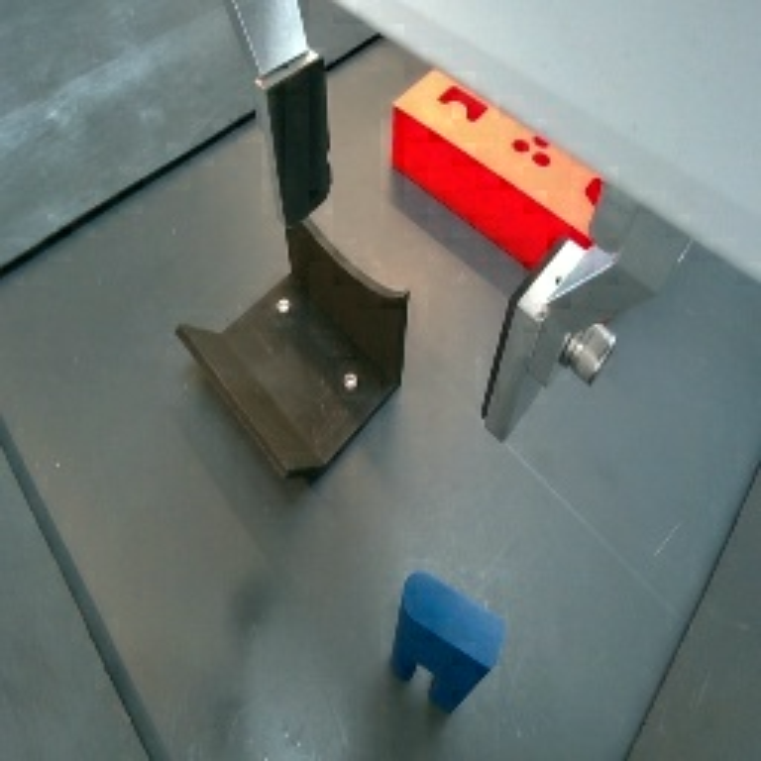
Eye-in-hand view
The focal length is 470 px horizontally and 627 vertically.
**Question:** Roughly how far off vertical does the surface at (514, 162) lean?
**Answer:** 90 deg

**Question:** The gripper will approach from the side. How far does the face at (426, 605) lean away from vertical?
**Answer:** 89 deg

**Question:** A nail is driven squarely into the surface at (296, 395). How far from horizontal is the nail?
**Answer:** 88 deg

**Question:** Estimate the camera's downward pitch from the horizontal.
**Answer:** 55 deg

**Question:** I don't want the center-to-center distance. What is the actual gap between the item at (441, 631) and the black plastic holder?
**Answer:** 93 mm

